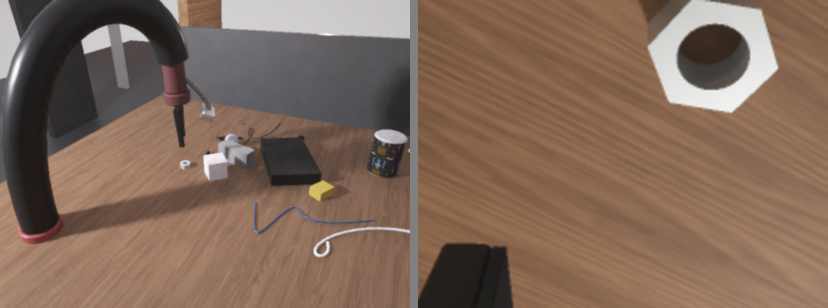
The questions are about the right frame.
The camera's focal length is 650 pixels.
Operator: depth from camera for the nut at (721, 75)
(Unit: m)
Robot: It's about 0.154 m away.
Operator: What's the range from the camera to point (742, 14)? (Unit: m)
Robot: 0.138 m or so.
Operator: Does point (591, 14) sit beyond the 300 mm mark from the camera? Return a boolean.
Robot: False
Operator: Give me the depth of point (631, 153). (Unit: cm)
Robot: I'd say 17.5 cm.
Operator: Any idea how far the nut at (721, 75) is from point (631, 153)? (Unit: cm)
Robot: 3.5 cm or so.
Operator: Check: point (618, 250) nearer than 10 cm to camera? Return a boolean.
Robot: False
